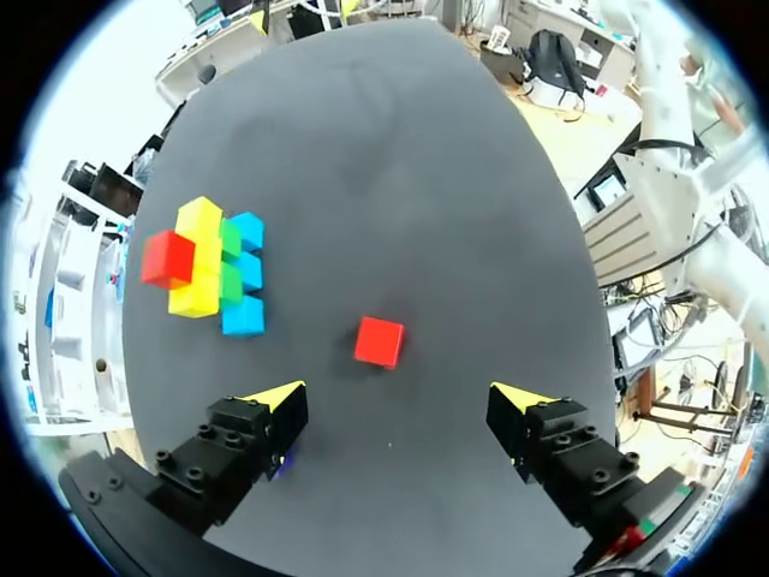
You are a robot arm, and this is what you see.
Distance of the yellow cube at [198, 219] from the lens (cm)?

14.4 cm

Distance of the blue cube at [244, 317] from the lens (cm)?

18.7 cm

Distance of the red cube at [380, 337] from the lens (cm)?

17.7 cm

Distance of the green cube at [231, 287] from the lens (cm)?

17.4 cm

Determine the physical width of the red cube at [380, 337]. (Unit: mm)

30 mm

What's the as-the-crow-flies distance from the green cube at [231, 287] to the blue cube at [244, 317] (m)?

0.029 m

